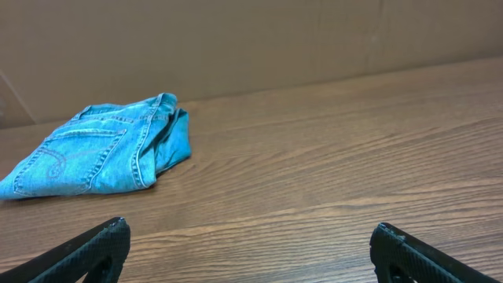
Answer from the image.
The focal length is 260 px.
how far left-right is the jeans at (93,149) relative to the hand Answer: Left: 9.5 inches
How far should the end effector advance along its axis to be level with the jeans at (93,149)? Answer: Approximately 10.6 inches
